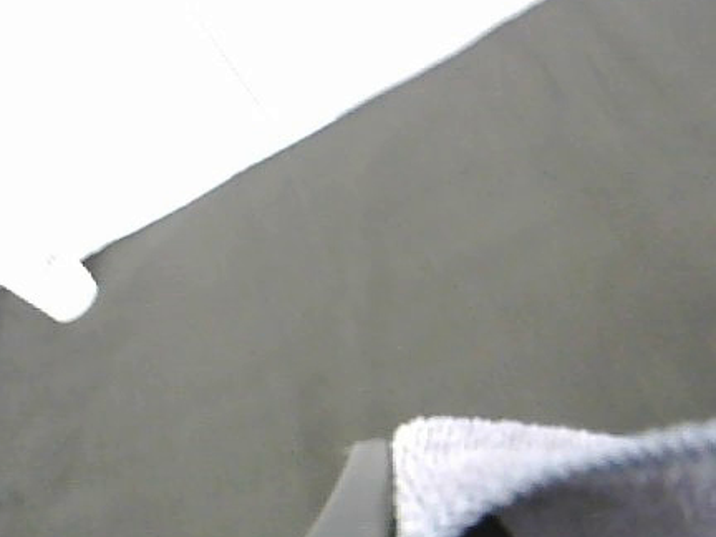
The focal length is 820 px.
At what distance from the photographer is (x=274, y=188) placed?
880mm

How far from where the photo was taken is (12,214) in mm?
892

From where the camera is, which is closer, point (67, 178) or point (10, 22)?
point (10, 22)

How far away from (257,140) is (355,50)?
0.464 feet

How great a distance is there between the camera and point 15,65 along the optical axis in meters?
0.772

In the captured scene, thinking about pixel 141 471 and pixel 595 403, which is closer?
pixel 595 403

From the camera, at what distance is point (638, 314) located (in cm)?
57.4

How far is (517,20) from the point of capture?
33.81 inches

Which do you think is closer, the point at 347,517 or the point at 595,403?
the point at 347,517

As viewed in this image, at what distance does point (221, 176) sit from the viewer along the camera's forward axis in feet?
2.949

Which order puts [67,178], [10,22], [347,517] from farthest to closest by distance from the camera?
1. [67,178]
2. [10,22]
3. [347,517]

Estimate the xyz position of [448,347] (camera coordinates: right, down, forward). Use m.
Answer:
(0.071, 0.062, 0.635)

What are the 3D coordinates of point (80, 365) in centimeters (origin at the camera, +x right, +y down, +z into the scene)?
(-28.0, 9.8, 84.4)

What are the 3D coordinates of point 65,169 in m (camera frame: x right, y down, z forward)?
(-0.300, -0.101, 0.863)

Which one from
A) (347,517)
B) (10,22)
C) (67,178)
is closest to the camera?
(347,517)

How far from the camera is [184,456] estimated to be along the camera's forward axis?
0.694 metres

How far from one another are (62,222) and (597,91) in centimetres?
57.4

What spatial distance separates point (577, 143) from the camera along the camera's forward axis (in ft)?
2.319

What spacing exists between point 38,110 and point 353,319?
1.232 feet

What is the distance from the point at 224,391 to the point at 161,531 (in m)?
0.126

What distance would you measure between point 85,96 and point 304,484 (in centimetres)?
43.8

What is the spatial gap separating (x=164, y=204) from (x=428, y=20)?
34.6cm

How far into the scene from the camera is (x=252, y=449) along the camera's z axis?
66.2 cm
